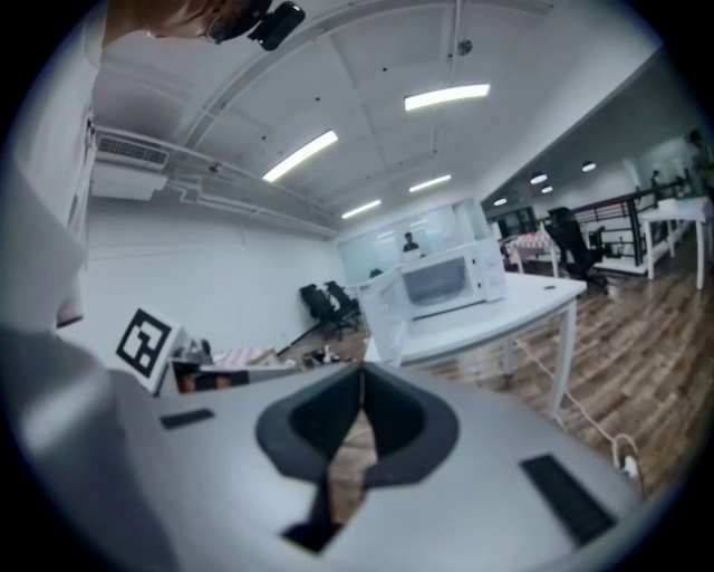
<question>I want to know how far the surface at x=353, y=175 is from the camera. Tell me briefly.</question>
<answer>4.45 m.</answer>
<question>depth of the surface at x=395, y=326
Tell me briefly.</question>
<answer>Around 0.55 m.</answer>
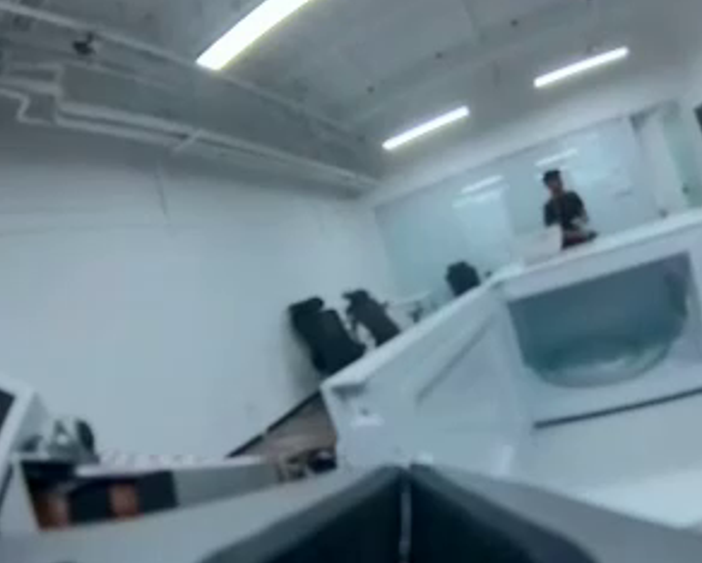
<question>I want to know how far the surface at x=325, y=174 is from the camera. Tell me briefly.</question>
<answer>4.97 m.</answer>
<question>depth of the surface at x=215, y=453
Tell me briefly.</question>
<answer>Around 2.85 m.</answer>
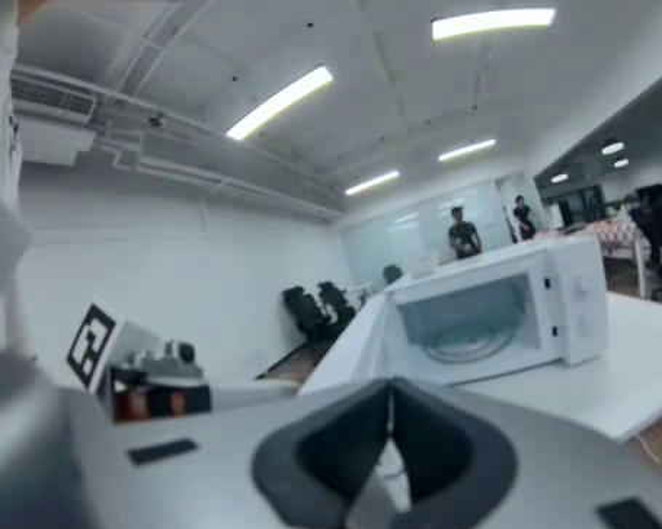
<question>I want to know how far the surface at x=268, y=316 is from the camera. Tell me briefly.</question>
<answer>3.58 m.</answer>
<question>depth of the surface at x=288, y=208
Tell me briefly.</question>
<answer>Around 4.78 m.</answer>
